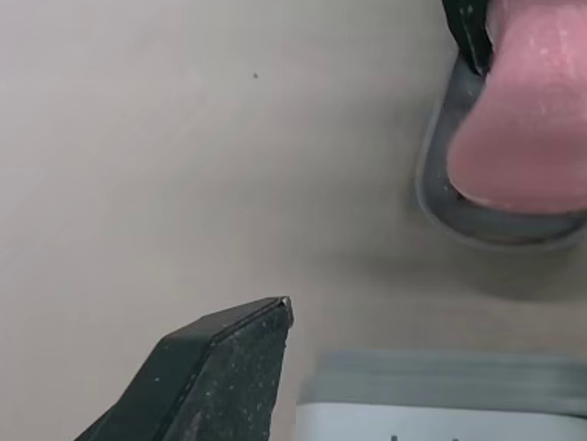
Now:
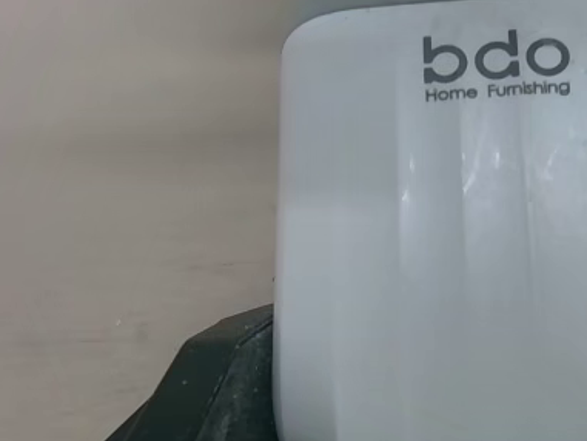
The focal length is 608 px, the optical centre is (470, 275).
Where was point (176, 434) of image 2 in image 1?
on the gripper
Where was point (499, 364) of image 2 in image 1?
out of view
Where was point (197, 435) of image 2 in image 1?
on the gripper
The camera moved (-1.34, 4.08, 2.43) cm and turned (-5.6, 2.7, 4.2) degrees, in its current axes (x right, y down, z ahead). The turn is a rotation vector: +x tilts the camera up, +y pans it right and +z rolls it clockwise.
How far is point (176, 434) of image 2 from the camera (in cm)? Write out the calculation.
Match in image 1: it moves with the camera, so can't triangulate
Estimated depth: about 6.1 cm
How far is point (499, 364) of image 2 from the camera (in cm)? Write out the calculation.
Match in image 1: out of view, so can't triangulate
Estimated depth: about 6.9 cm
